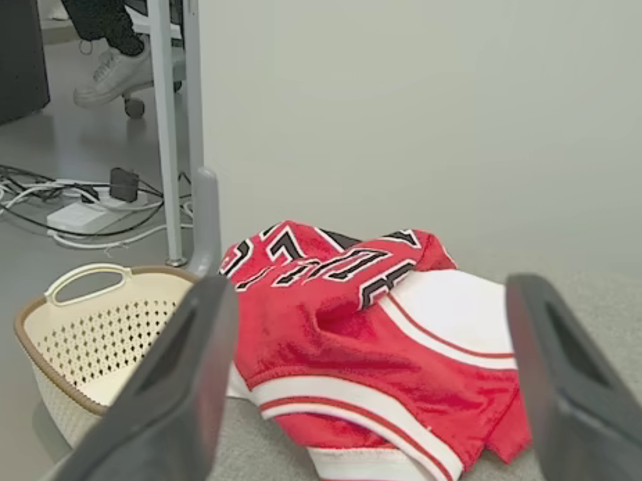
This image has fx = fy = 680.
Q1. The surface at 429,165 is how far from the camera?
A) 0.236 m
B) 1.839 m
C) 0.468 m
D) 0.927 m
A1. D)

Q2. Which sits closer to the camera, the surface at 443,133 or the surface at 17,49, in this frame?
A) the surface at 17,49
B) the surface at 443,133
A2. B)

Q3. If you measured straight from the surface at 443,133 to the surface at 3,315 with a ruler, what would you get?
A) 0.419 m
B) 0.893 m
C) 0.196 m
D) 1.904 m
A3. B)

